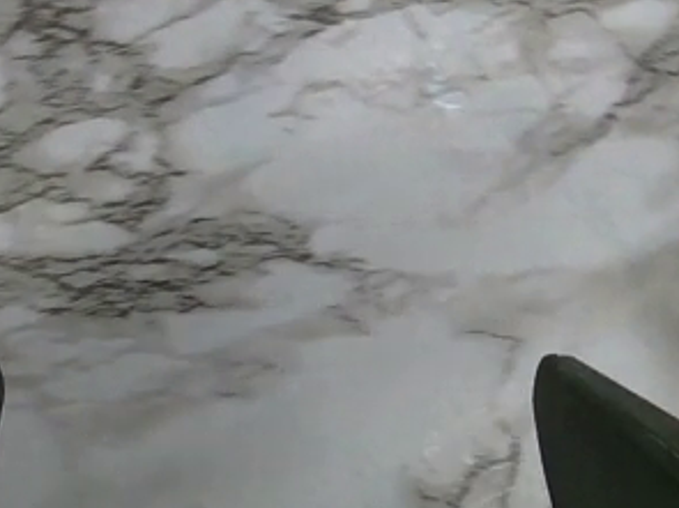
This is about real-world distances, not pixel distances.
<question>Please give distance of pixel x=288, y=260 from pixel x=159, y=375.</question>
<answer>Approx. 43mm.</answer>
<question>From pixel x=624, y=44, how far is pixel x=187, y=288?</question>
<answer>Approx. 135mm.</answer>
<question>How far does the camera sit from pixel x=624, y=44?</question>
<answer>Approx. 249mm.</answer>
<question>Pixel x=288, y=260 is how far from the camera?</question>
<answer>Approx. 227mm.</answer>
